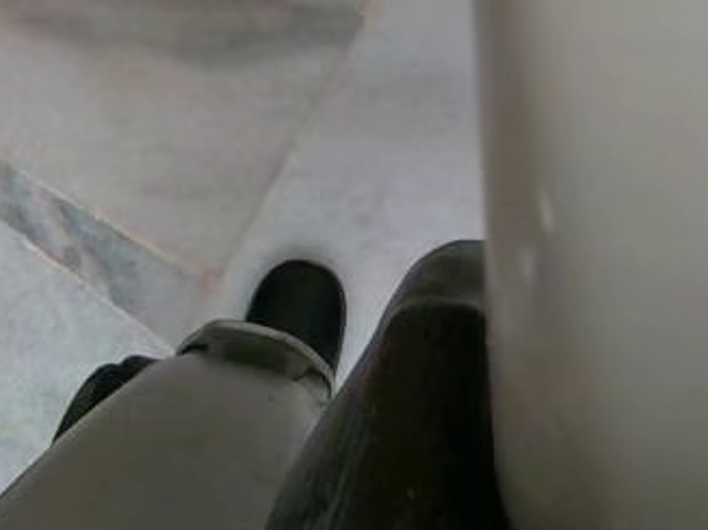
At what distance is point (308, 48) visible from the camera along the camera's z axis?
622 millimetres

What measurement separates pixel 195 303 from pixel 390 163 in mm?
170

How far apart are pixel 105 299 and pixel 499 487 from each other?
0.61m

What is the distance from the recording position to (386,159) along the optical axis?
0.63 meters

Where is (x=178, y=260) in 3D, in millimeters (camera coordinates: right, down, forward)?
(-122, -4, 641)

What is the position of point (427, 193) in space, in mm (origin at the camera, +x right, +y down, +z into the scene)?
(53, -51, 626)

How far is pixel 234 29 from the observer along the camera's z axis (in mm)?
624

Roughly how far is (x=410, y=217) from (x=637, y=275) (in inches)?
22.42

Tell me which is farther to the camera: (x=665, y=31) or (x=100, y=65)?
(x=100, y=65)

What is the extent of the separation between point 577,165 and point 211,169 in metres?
0.59

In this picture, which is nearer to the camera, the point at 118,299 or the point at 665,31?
the point at 665,31

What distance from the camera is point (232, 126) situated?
0.63 meters

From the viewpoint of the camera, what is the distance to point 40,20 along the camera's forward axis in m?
0.63

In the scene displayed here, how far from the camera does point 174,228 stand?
639mm

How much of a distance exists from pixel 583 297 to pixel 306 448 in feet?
0.07

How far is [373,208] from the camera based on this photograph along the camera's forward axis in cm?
62.9

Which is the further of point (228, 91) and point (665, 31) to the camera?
point (228, 91)

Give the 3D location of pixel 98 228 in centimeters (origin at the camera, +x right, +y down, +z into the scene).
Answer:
(-17.8, -2.7, 64.2)

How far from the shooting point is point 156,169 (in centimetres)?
63.6

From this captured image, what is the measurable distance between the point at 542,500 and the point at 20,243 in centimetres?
63.3

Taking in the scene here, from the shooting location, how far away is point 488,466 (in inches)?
2.46
